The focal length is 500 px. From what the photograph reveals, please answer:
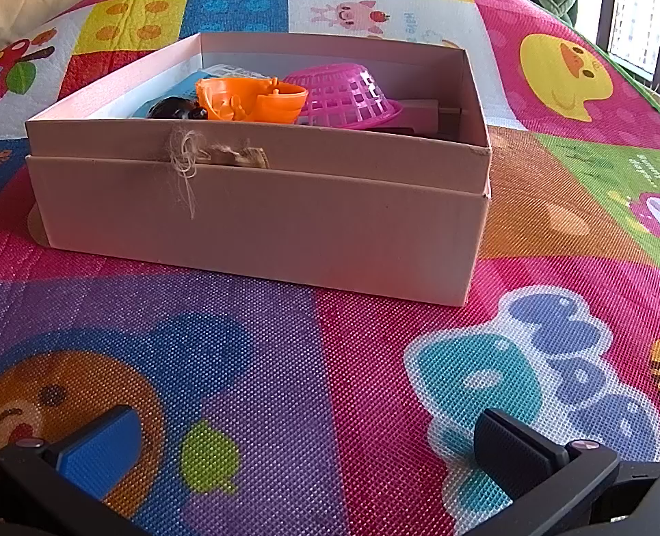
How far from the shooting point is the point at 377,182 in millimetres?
176

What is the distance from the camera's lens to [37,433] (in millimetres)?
142

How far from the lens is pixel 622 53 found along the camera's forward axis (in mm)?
2488

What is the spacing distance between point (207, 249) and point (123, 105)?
0.374 feet

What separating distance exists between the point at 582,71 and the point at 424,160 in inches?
16.34

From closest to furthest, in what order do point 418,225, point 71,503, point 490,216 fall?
1. point 71,503
2. point 418,225
3. point 490,216

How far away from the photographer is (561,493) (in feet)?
0.224

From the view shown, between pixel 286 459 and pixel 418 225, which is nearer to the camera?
pixel 286 459

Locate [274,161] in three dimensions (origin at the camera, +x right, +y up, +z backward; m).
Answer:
(-0.020, 0.039, -0.180)

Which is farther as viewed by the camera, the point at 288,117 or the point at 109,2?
the point at 109,2

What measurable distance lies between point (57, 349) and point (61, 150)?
3.33 inches

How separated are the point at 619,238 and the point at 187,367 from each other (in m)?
0.245

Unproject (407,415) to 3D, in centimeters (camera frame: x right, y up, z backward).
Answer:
(2.5, -4.7, -15.8)

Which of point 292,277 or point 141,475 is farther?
point 292,277

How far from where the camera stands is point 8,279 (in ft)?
0.679

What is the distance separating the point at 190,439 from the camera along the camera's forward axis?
14.6 cm

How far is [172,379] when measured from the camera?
166mm

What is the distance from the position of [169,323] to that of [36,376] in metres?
0.056

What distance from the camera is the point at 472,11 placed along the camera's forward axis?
472 mm

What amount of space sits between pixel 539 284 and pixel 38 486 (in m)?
0.207

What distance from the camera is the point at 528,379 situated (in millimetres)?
170

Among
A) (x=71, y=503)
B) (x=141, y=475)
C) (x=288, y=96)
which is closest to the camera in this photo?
(x=71, y=503)

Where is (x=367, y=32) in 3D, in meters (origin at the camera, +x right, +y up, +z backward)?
(0.037, 0.221, -0.440)
